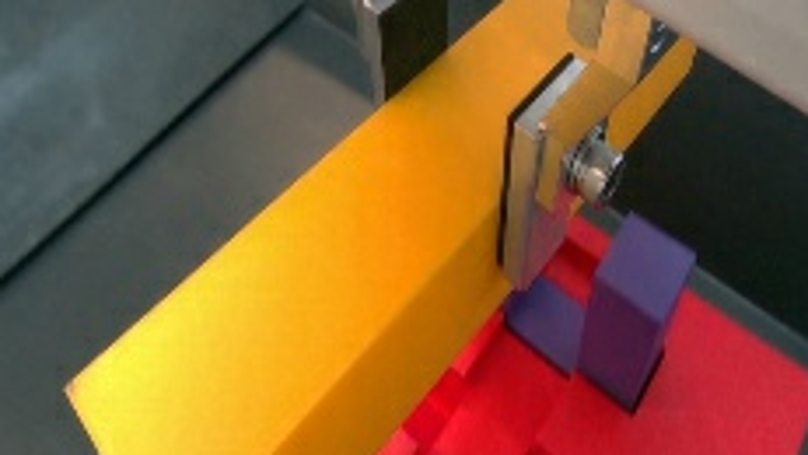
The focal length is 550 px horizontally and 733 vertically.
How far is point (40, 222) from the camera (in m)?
0.395
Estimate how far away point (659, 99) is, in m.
0.184
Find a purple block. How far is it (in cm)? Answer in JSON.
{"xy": [634, 295], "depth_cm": 21.4}
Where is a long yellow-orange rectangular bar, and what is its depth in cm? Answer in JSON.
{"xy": [243, 407], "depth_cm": 9.7}
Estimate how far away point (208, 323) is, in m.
0.104
